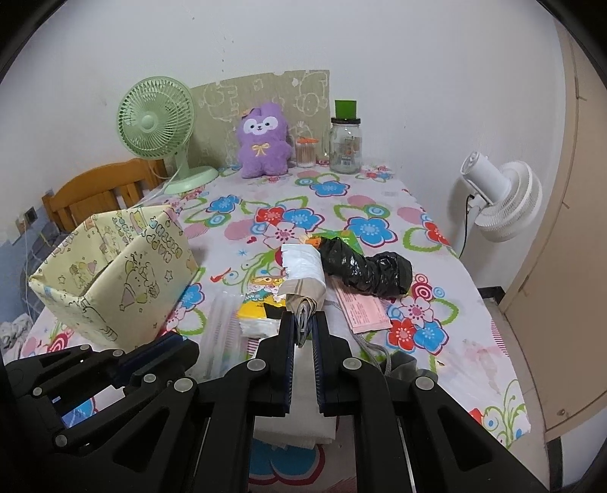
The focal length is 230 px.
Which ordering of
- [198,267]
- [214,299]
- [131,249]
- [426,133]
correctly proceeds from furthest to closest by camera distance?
1. [426,133]
2. [198,267]
3. [214,299]
4. [131,249]

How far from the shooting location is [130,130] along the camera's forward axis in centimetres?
37.9

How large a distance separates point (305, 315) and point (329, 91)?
0.645 metres

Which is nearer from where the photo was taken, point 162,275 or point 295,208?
point 162,275

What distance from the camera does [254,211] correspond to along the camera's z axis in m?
0.407

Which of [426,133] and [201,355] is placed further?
[426,133]

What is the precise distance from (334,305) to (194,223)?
0.985 ft

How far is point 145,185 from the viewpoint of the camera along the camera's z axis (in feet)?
2.267

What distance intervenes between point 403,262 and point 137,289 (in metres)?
0.263

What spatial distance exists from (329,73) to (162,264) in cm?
63.0

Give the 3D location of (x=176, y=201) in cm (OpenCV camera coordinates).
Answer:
(-30.2, -14.2, 49.6)

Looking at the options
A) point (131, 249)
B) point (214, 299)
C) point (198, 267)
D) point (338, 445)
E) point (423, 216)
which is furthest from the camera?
point (423, 216)

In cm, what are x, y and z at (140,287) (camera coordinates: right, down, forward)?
(-15.2, 2.6, 18.2)

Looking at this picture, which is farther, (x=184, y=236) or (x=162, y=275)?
(x=184, y=236)

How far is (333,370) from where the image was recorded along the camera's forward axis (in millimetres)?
79

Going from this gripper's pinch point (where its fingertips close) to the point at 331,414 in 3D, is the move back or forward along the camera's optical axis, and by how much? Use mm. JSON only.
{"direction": "back", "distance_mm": 63}

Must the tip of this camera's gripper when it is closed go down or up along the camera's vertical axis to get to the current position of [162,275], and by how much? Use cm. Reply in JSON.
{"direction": "up", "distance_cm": 2.0}

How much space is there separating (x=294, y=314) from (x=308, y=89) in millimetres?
645

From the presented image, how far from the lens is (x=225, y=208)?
430 millimetres

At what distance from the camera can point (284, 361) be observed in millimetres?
84

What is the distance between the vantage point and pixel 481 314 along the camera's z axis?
20.2 centimetres

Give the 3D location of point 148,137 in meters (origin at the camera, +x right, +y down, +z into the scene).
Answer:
(-0.354, -0.284, 0.401)

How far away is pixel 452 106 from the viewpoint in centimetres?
49.7

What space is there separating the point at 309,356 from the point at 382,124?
66.7 centimetres

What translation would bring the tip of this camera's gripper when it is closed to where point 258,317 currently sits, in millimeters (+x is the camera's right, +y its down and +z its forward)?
(-35, 9, 47)

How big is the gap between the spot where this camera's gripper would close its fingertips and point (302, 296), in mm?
16

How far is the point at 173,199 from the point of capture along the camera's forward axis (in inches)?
19.93
